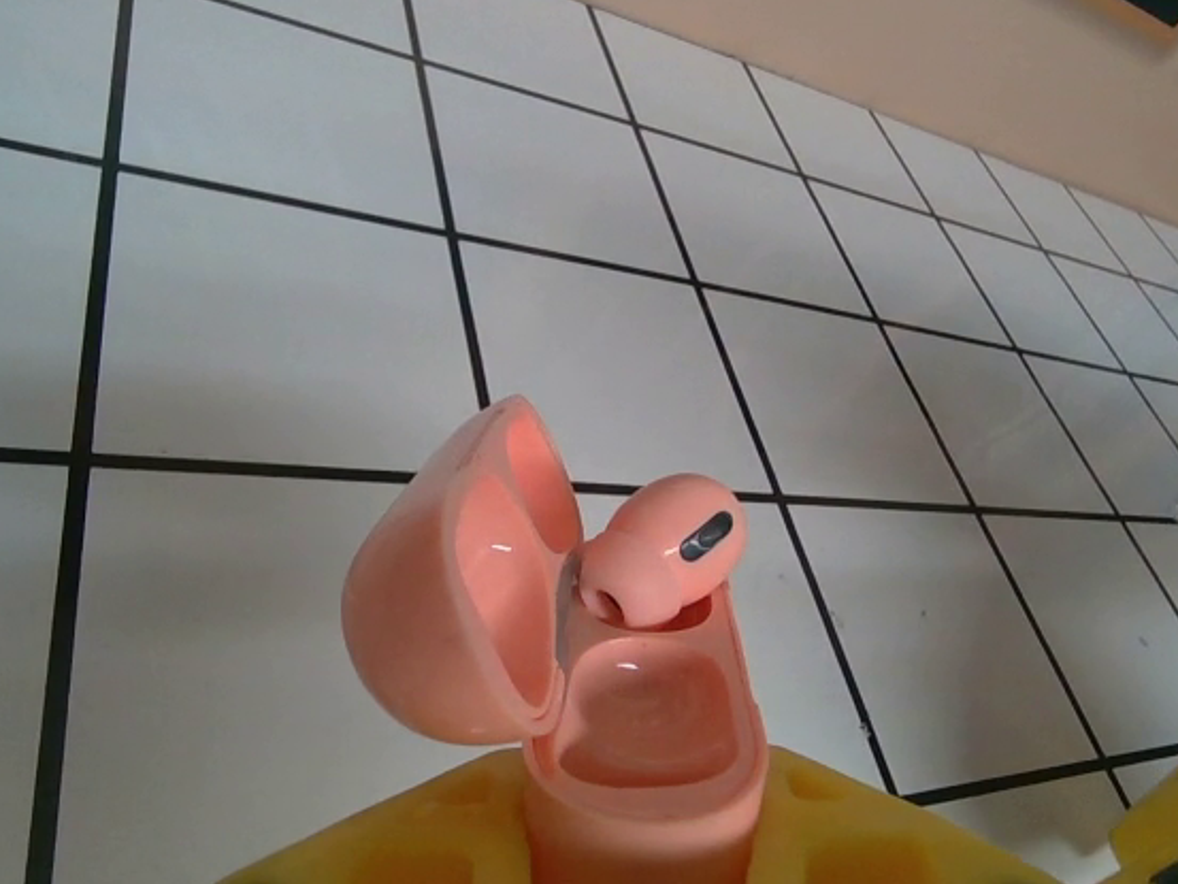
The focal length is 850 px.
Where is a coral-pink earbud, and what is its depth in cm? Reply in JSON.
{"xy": [672, 542], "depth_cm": 9.5}
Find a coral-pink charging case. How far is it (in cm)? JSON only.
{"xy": [473, 637], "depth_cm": 6.2}
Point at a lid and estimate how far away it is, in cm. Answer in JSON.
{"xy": [488, 510], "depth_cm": 8.2}
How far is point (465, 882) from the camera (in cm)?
6.9
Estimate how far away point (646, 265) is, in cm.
32.3
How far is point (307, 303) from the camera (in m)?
0.238
